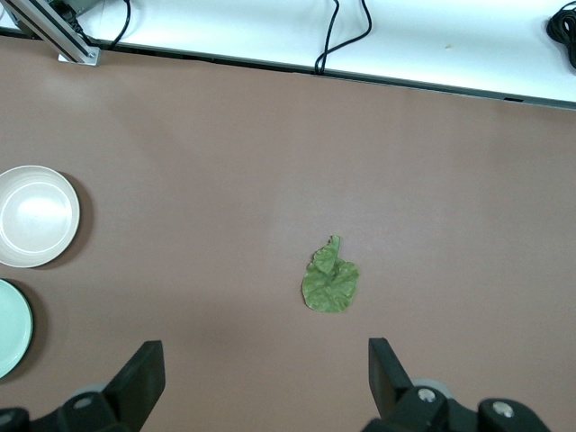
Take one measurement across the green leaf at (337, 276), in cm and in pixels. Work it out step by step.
True span: about 9.9 cm
Edges: (307, 267), (357, 282)
Span in the image = sqrt((357 - 307)^2 + (282 - 267)^2) = 52 px
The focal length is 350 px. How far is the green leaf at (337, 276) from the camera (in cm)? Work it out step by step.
Distance from the camera = focal length * true span / span in the image = 350 * 9.9 / 52 = 66.6 cm
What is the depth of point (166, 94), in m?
0.70
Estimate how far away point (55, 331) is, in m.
0.66
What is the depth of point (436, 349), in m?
0.65
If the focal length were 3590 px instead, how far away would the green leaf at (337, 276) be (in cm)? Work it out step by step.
Distance from the camera = focal length * true span / span in the image = 3590 * 9.9 / 52 = 683.5 cm
